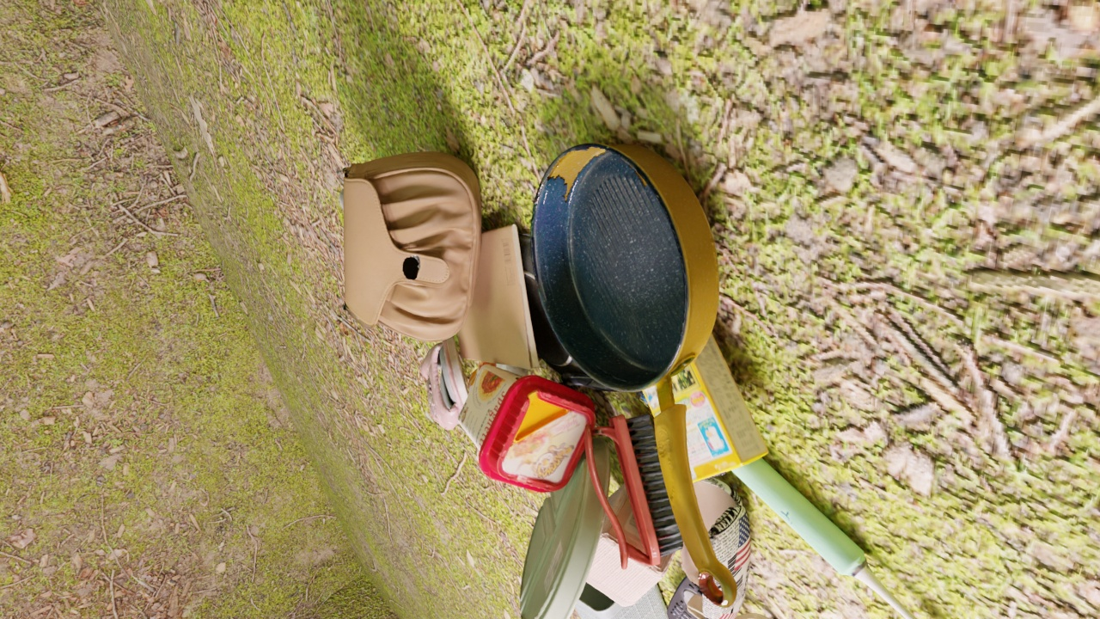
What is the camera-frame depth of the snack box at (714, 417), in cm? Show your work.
Edge pixels: (709, 339), (765, 456)
Actual span across the view ≈ 10.7 cm
Span in pixels = √((765 − 709)² + (456 − 339)²) = 130 px
Focal length ≈ 790 px
Depth = focal length × actual span ÷ span in pixels = 790 × 10.7 ÷ 130 = 65.0 cm
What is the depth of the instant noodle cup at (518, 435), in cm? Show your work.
Edge pixels: (460, 412), (584, 454)
Actual span across the view ≈ 14.3 cm
Span in pixels = √((584 − 460)² + (454 − 412)²) = 131 px
Depth = focal length × actual span ÷ span in pixels = 790 × 14.3 ÷ 131 = 86.2 cm
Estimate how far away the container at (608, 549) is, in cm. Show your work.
Edge pixels: (625, 489), (597, 589)
Actual span across the view ≈ 11.1 cm
Span in pixels = √((625 − 597)² + (589 − 489)²) = 104 px
Depth = focal length × actual span ÷ span in pixels = 790 × 11.1 ÷ 104 = 84.3 cm
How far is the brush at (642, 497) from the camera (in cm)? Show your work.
Edge pixels: (618, 416), (654, 565)
Actual span across the view ≈ 14.8 cm
Span in pixels = √((654 − 618)² + (565 − 416)²) = 153 px
Depth = focal length × actual span ÷ span in pixels = 790 × 14.8 ÷ 153 = 76.4 cm
